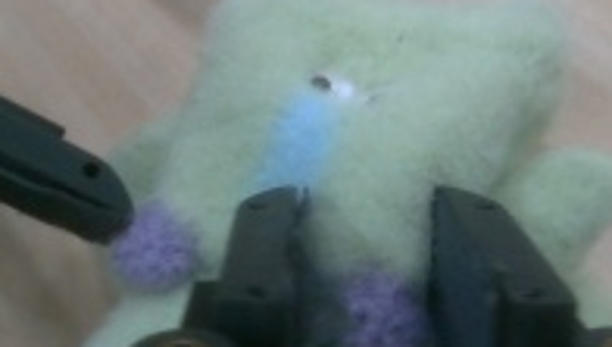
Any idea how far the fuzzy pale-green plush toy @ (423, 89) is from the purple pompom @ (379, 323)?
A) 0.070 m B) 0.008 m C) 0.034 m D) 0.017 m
C)

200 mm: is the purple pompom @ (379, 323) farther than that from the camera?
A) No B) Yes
A)

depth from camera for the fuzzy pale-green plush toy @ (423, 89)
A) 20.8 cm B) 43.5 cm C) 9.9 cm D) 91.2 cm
C)

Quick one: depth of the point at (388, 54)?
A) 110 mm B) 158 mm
A)

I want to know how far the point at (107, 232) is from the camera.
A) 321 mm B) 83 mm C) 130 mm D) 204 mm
C)

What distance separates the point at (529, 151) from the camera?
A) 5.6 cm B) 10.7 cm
B)

